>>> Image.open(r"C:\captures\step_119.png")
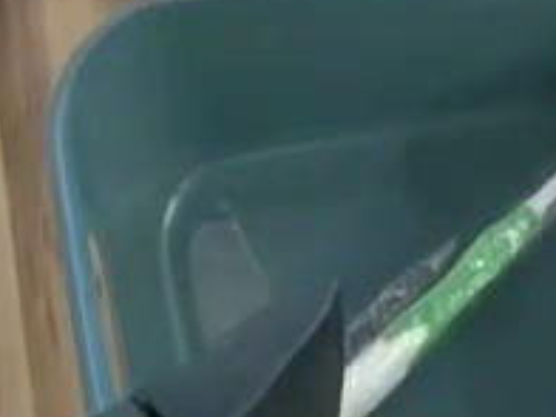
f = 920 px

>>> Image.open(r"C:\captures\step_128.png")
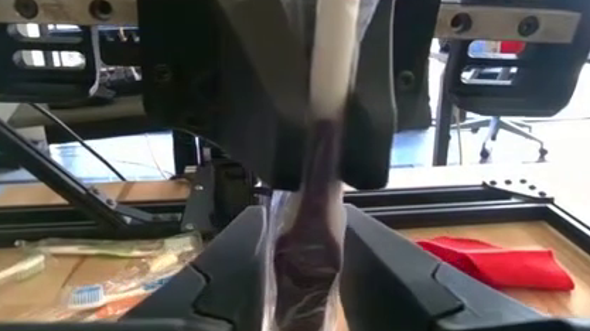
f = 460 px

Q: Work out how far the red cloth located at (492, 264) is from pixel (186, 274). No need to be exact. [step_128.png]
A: 40 centimeters
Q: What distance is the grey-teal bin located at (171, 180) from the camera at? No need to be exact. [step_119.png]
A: 28 centimeters
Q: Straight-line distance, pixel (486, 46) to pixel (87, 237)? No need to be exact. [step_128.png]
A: 48 centimeters
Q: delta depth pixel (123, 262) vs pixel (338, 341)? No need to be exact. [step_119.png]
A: 17 centimeters
